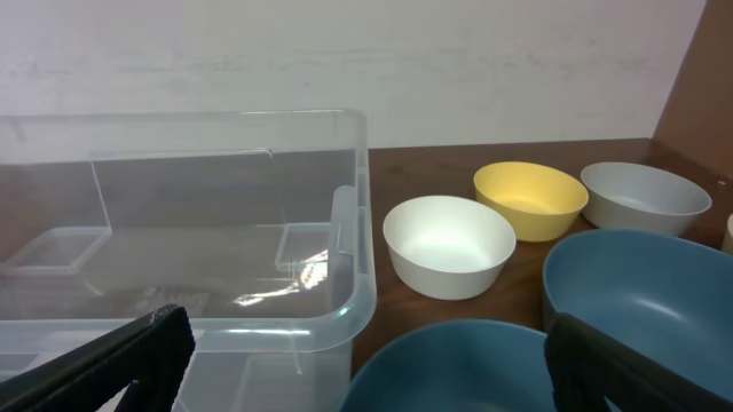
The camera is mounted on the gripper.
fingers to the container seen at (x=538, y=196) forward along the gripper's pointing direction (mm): 353
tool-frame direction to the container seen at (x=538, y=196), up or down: down
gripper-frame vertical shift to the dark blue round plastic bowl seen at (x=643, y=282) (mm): 128 down
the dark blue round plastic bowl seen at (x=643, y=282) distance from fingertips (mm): 344
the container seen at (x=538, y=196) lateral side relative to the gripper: right
